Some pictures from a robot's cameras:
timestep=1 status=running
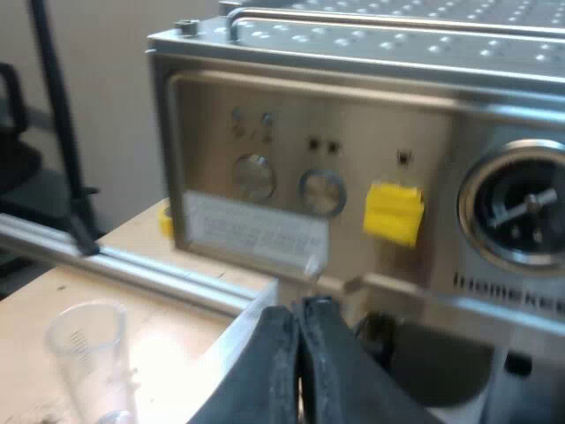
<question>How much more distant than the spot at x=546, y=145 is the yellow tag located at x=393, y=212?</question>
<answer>Roughly 26 mm</answer>
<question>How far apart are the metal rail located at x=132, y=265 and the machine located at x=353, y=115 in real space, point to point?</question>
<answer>Roughly 480 mm</answer>
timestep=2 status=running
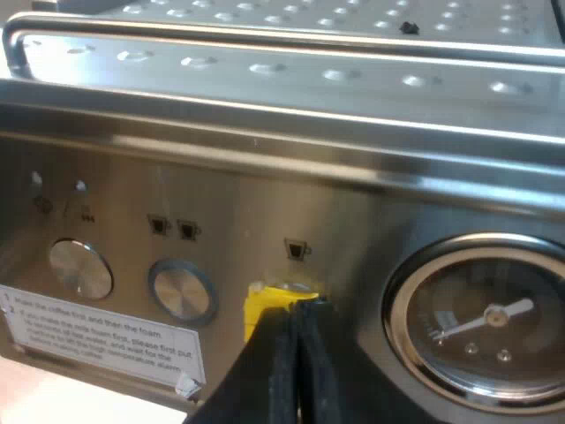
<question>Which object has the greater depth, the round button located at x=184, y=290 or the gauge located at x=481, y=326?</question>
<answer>The round button</answer>
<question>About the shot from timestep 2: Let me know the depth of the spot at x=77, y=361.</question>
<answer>Roughly 180 mm</answer>
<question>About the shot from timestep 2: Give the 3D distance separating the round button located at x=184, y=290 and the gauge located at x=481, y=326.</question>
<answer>Roughly 74 mm</answer>
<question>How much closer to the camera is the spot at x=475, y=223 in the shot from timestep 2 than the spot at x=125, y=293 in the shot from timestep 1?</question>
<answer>507 mm</answer>
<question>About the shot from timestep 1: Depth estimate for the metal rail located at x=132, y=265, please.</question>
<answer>Roughly 618 mm</answer>
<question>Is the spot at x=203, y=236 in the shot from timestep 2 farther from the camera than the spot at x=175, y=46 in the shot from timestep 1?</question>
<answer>No</answer>
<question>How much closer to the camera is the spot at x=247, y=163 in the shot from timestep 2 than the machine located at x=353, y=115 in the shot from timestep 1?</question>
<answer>80 mm</answer>
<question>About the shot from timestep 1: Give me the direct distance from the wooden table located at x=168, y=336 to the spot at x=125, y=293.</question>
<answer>Roughly 95 mm</answer>
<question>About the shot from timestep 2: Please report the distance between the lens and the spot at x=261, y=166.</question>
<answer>Roughly 111 mm</answer>
